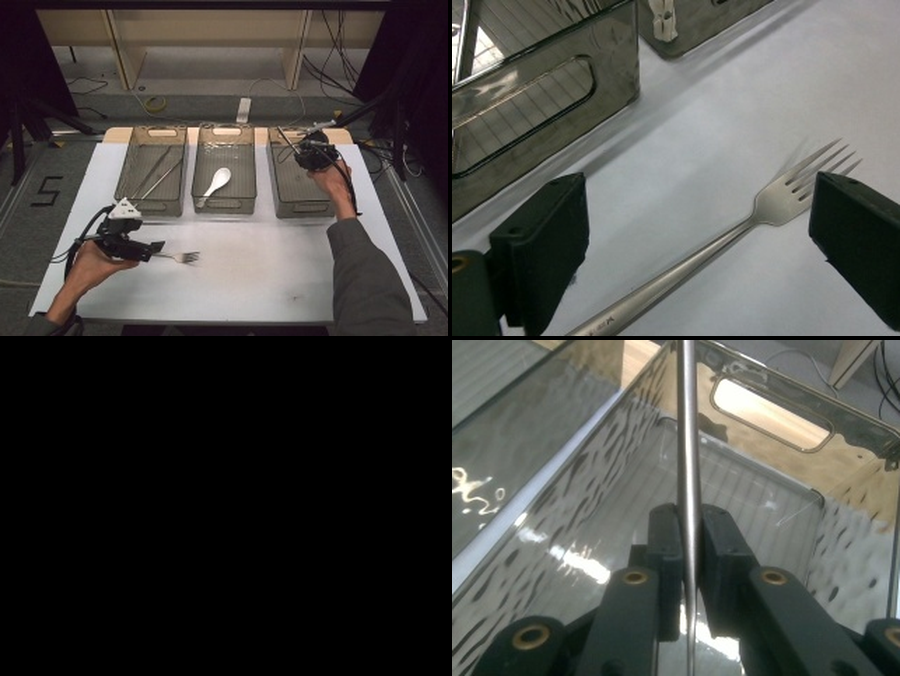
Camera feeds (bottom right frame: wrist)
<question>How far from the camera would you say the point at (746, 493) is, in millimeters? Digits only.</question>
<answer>237</answer>
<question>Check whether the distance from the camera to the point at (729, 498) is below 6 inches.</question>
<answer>No</answer>
